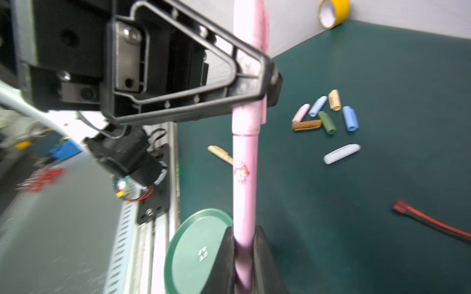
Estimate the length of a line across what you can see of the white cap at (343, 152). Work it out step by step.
True size: about 6.3 cm
Opposite edges: (324, 161), (359, 145)
Size in pixels = sqrt((359 - 324)^2 + (161 - 145)^2) = 38 px
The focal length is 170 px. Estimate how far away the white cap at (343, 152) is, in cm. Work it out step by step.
Depth = focal length * true size / size in pixels = 170 * 6.3 / 38 = 28.2 cm
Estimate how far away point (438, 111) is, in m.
0.28
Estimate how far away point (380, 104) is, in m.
0.33
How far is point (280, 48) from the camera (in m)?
0.65
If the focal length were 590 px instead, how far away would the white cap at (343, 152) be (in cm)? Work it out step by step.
Depth = focal length * true size / size in pixels = 590 * 6.3 / 38 = 97.8 cm
